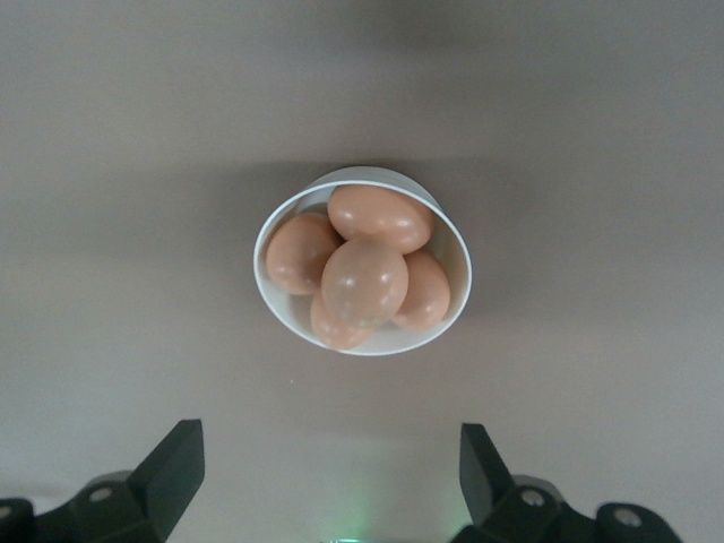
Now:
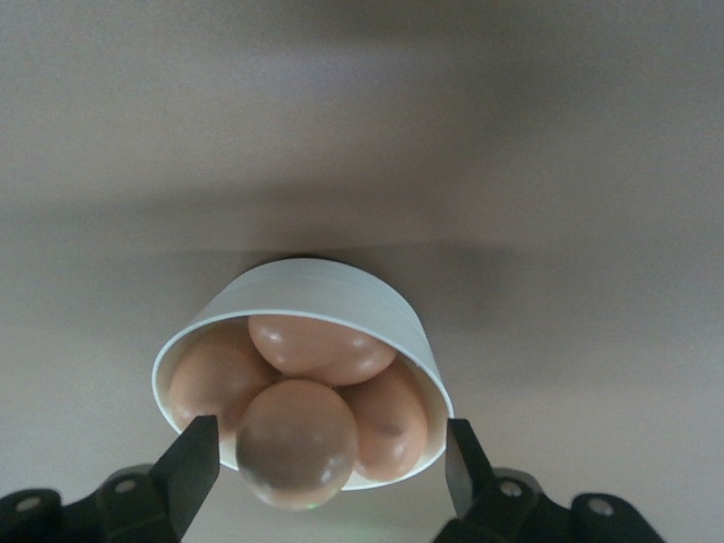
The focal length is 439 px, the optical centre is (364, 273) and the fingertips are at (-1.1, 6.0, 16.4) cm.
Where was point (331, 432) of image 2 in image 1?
[390, 270]
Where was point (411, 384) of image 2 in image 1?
[440, 265]
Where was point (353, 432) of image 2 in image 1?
[406, 277]
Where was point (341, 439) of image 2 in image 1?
[396, 277]
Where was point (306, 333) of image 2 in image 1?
[373, 203]
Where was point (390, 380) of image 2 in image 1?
[426, 259]
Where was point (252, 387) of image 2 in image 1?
[328, 252]
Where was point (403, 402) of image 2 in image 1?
[435, 275]
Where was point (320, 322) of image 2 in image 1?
[387, 192]
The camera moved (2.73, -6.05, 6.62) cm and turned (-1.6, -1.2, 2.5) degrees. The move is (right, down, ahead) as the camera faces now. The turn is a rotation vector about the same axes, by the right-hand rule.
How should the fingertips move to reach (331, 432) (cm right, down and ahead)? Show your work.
Match in image 1: (390, 270)
Lens distortion: small
With the camera's turn undone = (390, 270) rotated by (1.6, 1.2, -2.5) degrees = (399, 256)
Shift in y = 256 - 432 = -176 px
Pixels from centre = 256 - 273 = -17 px
Depth = (focal length * move down - pixels from centre * move ahead) / shift = (439 * (-6.05) - (-17) * 6.62) / (-176) = (-2655.95 - (-112.54)) / (-176) = -2543.41 / (-176) = 14.5 cm
Right of the camera = (x - centre x) * depth / focal length = (331 - 364) * 14.5 / 439 = -1.1 cm
Down from the camera = (y - centre y) * depth / focal length = (432 - 273) * 14.5 / 439 = 5.3 cm
From the fingertips = (right, down, depth) - fingertips = (-1.1, 5.3, 14.5) - (-1.1, 6.0, 16.4) = (0.0, -0.7, -1.9) cm
Would closing now pinch that exact spot? yes
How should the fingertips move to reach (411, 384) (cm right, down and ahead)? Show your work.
Match in image 1: (440, 265)
Lens distortion: small
With the camera's turn undone = (440, 265) rotated by (1.6, 1.2, -2.5) degrees = (449, 249)
Shift in y = 249 - 384 = -135 px
Pixels from centre = 249 - 273 = -24 px
Depth = (focal length * move down - pixels from centre * move ahead) / shift = (439 * (-6.05) - (-24) * 6.62) / (-135) = (-2655.95 - (-158.88)) / (-135) = -2497.07 / (-135) = 18.5 cm
Right of the camera = (x - centre x) * depth / focal length = (411 - 364) * 18.5 / 439 = 2.0 cm
Down from the camera = (y - centre y) * depth / focal length = (384 - 273) * 18.5 / 439 = 4.7 cm
From the fingertips = (right, down, depth) - fingertips = (2.0, 4.7, 18.5) - (-1.1, 6.0, 16.4) = (3.1, -1.3, 2.1) cm
Would closing now pinch that exact spot? no
